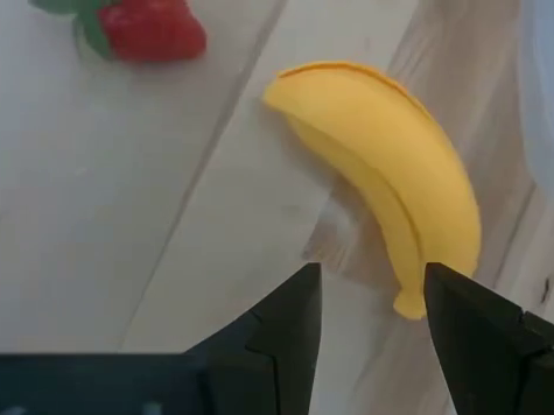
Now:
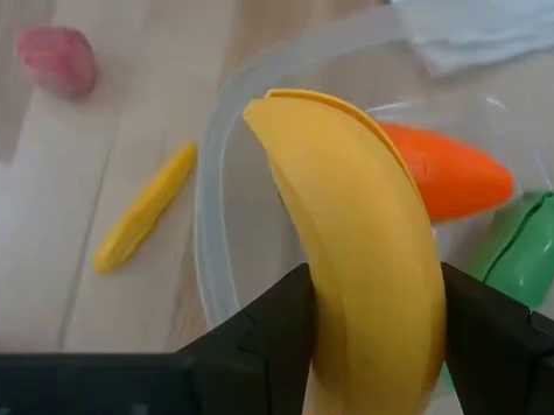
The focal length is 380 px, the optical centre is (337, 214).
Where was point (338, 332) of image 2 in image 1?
moved
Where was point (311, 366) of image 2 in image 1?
moved
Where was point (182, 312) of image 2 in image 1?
[410, 46]
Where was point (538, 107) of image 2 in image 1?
out of view
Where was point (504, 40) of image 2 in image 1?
out of view
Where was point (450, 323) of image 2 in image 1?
on the gripper
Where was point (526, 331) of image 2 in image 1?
on the gripper
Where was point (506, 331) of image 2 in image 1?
on the gripper
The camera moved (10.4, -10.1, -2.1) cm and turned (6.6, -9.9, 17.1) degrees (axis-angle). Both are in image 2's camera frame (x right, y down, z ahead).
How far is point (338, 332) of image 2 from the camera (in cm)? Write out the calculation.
In image 1: it moved, so can't triangulate
Depth ≈ 8.3 cm
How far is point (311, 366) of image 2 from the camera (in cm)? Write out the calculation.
In image 1: it moved, so can't triangulate
Depth ≈ 9.2 cm
